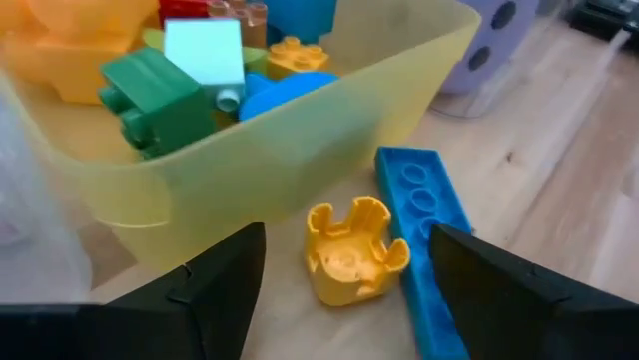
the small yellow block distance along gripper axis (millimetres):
13
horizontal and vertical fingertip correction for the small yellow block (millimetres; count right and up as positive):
(2, -12)
